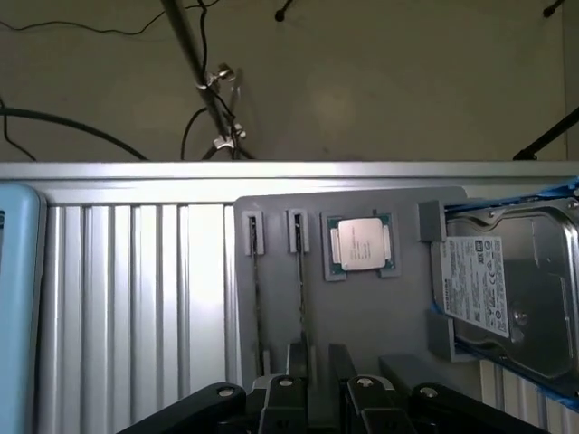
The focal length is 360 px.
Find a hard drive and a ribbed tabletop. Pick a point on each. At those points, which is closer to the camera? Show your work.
Hard drive: at (507, 289), depth ≈ 21.3 cm
Ribbed tabletop: at (204, 289), depth ≈ 29.9 cm
Compare the depths: 21.3 < 29.9
Closer: hard drive
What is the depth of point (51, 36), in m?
1.153
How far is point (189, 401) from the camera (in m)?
0.089
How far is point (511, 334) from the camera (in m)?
0.210
